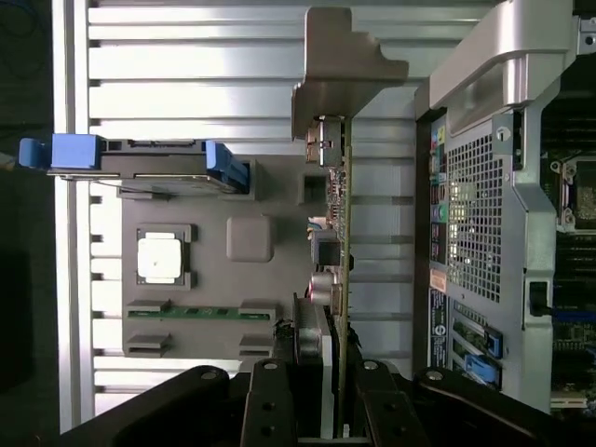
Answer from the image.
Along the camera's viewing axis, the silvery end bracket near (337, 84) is 96 millimeters out.
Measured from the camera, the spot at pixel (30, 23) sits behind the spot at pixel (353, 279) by 842 millimeters.
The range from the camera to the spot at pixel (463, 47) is 248 millimeters.
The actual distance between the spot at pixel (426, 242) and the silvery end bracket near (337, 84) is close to 289 millimeters.
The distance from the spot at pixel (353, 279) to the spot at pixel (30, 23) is 1471 millimeters.
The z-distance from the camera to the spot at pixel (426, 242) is 356 millimeters.
